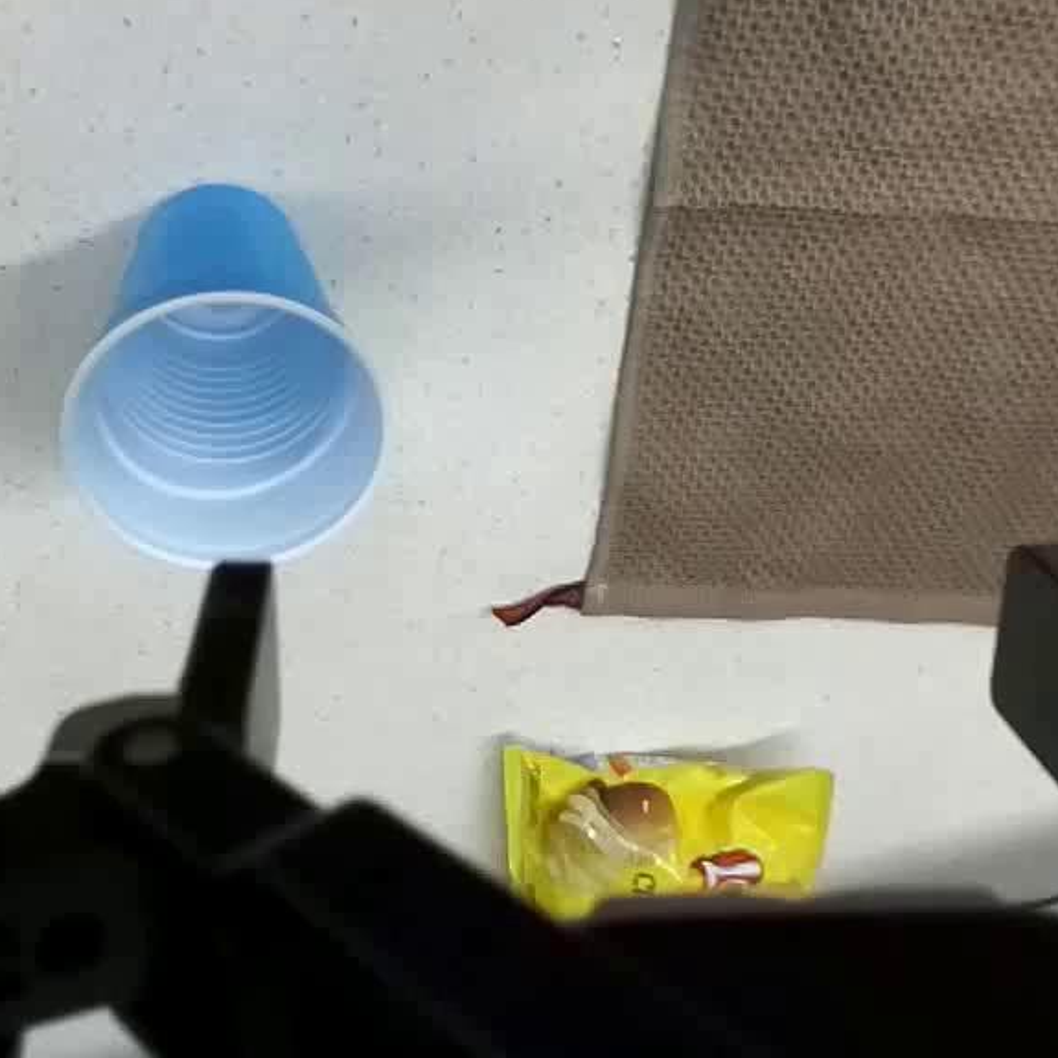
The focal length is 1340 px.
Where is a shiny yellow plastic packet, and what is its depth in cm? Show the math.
Pixel: (622, 823)
Edge pixels: (507, 829), (821, 850)
Size in pixels = sqrt((821 - 507)**2 + (850 - 829)**2) = 315 px
Actual size ~ 14.8 cm
Distance from the camera = focal length * actual size / size in pixels = 1340 * 14.8 / 315 = 63.0 cm
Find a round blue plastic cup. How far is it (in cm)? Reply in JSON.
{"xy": [221, 403], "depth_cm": 43.3}
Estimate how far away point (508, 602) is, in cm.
58.3
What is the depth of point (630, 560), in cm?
57.2
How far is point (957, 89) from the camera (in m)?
0.464
